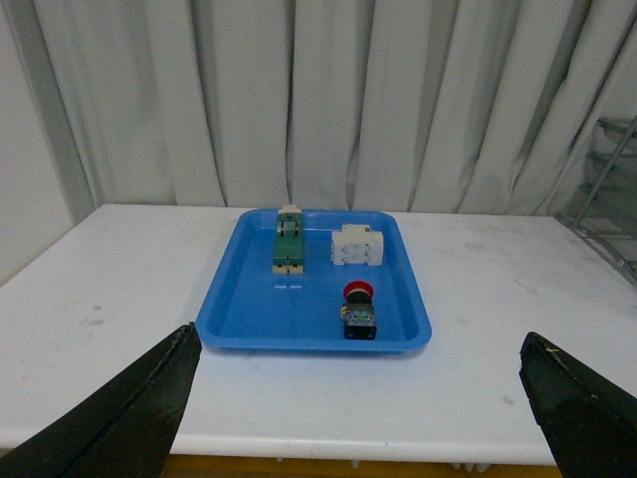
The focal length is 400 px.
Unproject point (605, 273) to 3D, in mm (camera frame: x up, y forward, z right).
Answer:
(-44, 604, 441)

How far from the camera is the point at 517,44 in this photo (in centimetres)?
57.5

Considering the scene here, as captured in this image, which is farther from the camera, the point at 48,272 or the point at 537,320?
the point at 48,272

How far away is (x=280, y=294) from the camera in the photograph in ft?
1.771

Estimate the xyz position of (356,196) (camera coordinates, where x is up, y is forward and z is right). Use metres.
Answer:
(0.088, 0.728, 0.071)

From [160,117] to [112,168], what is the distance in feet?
0.462

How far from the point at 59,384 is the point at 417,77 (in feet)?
2.015

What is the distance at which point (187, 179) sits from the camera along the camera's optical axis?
0.715m

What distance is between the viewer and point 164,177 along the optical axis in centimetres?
71.9

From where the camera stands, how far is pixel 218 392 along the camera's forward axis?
400mm

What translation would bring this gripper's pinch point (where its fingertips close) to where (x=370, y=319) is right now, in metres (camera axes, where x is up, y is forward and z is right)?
(-0.063, 0.350, 0.051)

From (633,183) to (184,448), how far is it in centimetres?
70.0

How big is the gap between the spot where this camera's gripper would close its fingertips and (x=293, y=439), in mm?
302

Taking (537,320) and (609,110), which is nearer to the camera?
(537,320)

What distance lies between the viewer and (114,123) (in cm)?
66.0

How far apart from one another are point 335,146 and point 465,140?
22.0 cm

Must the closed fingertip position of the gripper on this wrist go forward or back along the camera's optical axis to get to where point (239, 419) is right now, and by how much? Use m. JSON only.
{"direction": "forward", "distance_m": 0.273}

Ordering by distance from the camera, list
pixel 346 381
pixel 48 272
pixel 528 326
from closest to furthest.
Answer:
pixel 346 381, pixel 528 326, pixel 48 272

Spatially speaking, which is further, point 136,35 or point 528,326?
point 136,35

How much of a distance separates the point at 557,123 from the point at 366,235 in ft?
1.200

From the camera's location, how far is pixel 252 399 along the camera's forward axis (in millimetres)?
393

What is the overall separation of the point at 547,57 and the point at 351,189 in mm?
362

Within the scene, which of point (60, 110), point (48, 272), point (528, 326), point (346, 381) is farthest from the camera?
point (60, 110)

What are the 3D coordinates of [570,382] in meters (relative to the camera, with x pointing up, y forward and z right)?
(-0.028, 0.081, 0.052)

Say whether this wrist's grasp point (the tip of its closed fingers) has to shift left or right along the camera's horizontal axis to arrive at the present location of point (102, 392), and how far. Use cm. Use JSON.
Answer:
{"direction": "left", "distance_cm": 4.9}

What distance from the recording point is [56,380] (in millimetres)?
410

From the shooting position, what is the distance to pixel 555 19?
55.6cm
